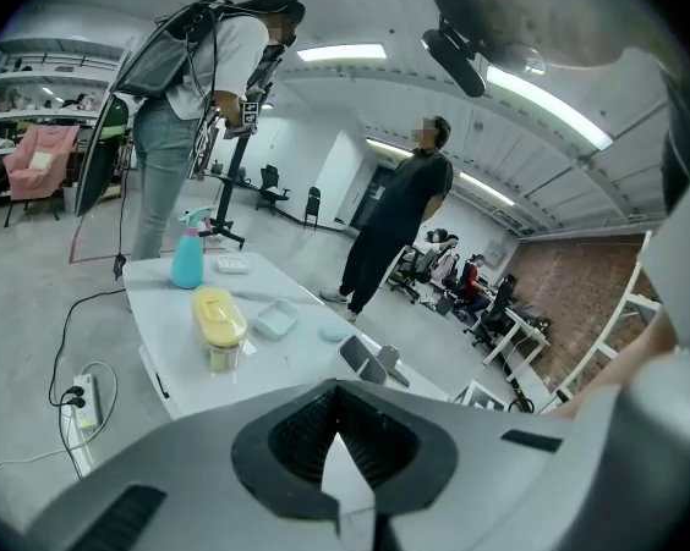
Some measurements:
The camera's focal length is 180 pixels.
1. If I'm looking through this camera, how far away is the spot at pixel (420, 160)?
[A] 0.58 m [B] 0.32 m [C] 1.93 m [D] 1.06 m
D
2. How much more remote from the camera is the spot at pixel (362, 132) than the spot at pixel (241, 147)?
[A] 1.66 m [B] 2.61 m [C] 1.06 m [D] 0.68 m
B
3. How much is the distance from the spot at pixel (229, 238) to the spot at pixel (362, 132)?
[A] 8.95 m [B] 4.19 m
B
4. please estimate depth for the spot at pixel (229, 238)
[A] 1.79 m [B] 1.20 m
A
